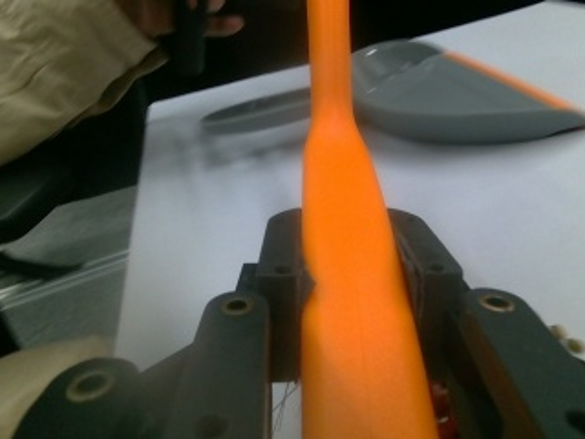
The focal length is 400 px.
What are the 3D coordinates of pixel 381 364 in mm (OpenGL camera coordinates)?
(15, -25, -68)

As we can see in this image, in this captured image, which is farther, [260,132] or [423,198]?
[260,132]

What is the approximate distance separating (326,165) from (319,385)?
5.0cm

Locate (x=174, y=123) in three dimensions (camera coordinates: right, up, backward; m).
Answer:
(-0.112, 0.091, -0.382)

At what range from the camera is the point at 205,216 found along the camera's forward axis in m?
0.254

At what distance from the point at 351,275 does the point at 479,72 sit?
32.5 centimetres

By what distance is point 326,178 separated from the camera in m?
0.093

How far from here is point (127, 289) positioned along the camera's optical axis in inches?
8.51

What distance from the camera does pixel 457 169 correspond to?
24.2 cm

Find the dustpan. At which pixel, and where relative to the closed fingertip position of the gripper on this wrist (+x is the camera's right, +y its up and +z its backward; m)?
[457, 90], offset (0.123, 0.112, -0.208)

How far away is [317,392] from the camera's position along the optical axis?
0.067 metres

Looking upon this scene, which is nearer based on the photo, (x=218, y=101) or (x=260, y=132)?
(x=260, y=132)

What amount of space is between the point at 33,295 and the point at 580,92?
4.813 feet

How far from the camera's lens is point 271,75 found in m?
0.443

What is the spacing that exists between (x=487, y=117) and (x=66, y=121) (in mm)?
284

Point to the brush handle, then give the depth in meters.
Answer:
(340, 183), 0.092 meters

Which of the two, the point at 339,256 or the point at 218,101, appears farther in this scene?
the point at 218,101

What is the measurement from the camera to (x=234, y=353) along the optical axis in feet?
0.193

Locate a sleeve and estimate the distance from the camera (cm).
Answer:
[10, 83], 25.8 cm

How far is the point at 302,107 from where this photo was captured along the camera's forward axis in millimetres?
278
